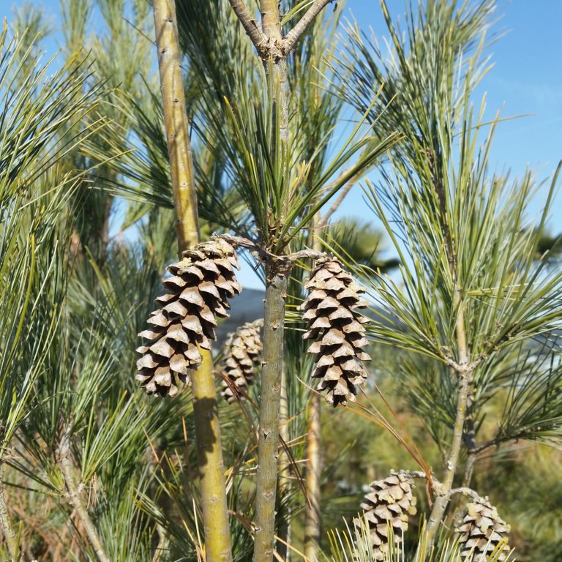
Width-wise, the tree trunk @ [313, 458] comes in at 1.5 centimeters.
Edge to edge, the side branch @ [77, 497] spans 1.2 centimeters.
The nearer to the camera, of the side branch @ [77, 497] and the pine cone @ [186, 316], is the pine cone.
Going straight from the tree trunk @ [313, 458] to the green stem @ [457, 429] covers 36.4 centimeters.
